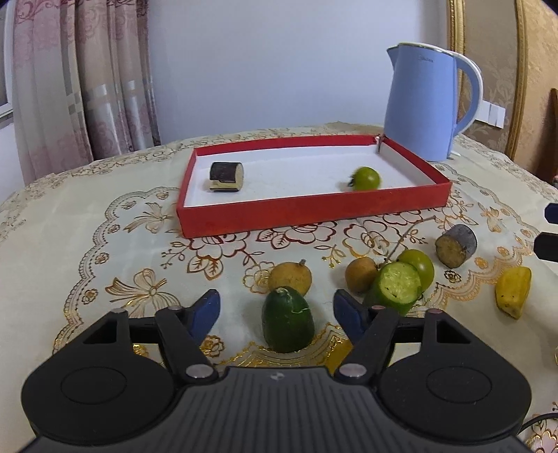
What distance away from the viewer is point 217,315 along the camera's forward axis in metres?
0.130

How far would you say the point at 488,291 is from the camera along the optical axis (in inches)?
6.94

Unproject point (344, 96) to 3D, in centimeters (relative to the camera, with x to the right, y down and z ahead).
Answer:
(28.5, -57.4, 98.0)

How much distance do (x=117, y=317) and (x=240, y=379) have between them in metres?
0.061

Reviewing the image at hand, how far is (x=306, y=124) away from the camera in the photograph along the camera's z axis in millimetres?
1075

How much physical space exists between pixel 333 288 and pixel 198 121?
45.29 inches

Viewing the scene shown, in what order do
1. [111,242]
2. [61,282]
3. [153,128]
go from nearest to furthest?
[61,282]
[111,242]
[153,128]

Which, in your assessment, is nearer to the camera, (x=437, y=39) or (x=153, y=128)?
(x=437, y=39)

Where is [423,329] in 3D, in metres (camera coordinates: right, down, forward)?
(0.052, 0.035, 0.077)

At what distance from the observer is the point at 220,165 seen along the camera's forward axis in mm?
297

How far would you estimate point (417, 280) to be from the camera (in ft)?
0.498

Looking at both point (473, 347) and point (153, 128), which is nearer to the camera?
point (473, 347)

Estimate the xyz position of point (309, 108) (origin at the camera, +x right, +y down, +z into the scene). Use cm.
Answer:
(13.7, -52.9, 103.3)

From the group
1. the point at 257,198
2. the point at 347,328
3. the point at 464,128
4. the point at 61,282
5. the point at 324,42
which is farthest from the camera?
the point at 324,42

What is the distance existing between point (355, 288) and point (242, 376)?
0.143m

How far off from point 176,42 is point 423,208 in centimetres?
120.4

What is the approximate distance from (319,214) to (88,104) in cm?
83.0

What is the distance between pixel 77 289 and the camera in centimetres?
18.3

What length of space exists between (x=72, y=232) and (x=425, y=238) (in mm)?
411

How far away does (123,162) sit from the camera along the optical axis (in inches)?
16.93

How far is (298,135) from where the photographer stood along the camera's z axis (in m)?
0.522

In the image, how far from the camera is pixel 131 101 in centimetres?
81.7

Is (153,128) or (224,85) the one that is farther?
(153,128)
